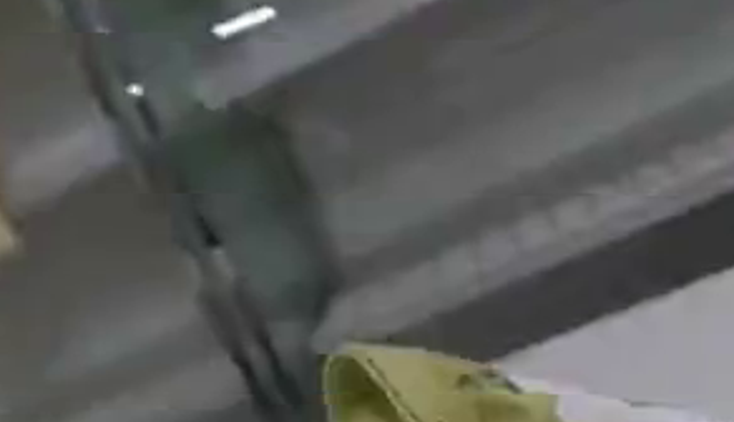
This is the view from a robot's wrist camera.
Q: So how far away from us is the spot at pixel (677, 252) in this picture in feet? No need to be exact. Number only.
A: 4
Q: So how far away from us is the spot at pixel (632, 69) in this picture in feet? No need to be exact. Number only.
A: 4
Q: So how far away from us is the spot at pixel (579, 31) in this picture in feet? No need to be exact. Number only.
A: 4
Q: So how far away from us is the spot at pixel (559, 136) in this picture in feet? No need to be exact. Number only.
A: 5
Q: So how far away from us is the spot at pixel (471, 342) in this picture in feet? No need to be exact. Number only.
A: 5
